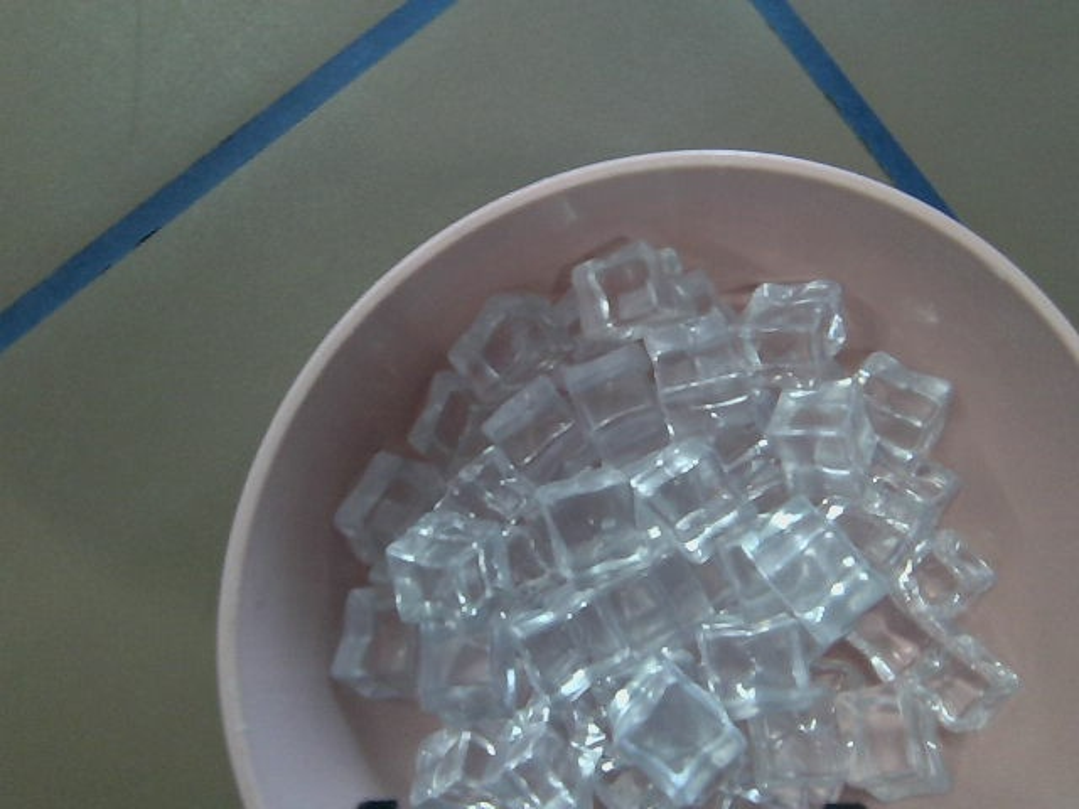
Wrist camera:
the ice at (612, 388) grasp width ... 2cm
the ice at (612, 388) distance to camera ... 21cm
